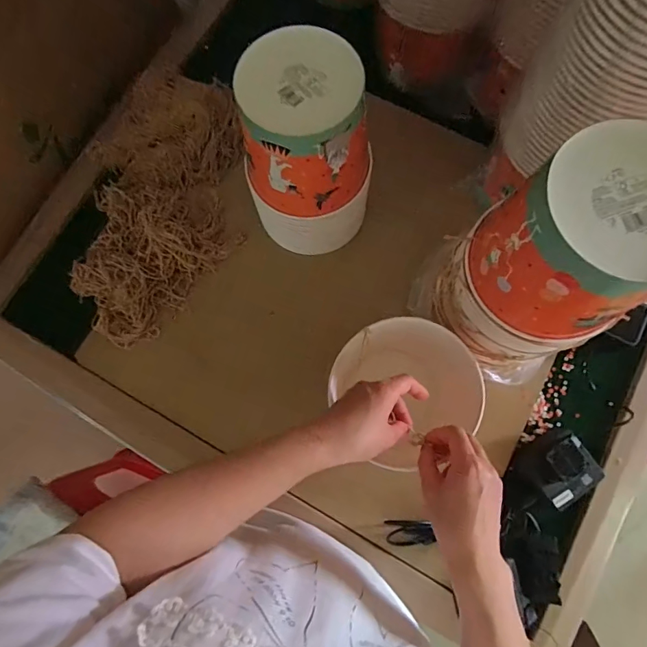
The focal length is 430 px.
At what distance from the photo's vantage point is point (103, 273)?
0.602 metres

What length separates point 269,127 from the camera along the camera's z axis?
1.382ft

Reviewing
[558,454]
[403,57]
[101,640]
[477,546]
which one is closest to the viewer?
[101,640]

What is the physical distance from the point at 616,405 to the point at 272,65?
1.939ft

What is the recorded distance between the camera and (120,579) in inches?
12.22

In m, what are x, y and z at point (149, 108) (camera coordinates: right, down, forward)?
(-0.270, -0.332, 0.664)

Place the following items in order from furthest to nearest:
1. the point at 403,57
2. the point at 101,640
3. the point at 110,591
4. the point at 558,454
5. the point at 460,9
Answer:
the point at 403,57
the point at 460,9
the point at 558,454
the point at 110,591
the point at 101,640

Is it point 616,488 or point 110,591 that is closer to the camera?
point 110,591

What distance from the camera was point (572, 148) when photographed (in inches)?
12.45

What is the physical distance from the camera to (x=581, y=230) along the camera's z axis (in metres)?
0.306

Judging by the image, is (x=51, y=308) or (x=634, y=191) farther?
(x=51, y=308)

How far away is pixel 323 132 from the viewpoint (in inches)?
16.17

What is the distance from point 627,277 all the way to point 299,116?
316 mm

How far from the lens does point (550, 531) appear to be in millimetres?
535

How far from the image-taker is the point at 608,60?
357 mm

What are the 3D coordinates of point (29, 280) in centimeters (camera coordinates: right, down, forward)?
(-44.4, -6.4, 64.8)

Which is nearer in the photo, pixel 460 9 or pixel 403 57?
pixel 460 9

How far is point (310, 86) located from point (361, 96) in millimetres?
55

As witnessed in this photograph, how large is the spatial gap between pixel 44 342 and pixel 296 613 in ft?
2.006

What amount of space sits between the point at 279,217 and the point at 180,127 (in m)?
0.218

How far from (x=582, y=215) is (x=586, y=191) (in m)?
0.021

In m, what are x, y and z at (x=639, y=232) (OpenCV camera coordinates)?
(0.230, -0.066, 0.309)

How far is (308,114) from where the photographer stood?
41.8cm
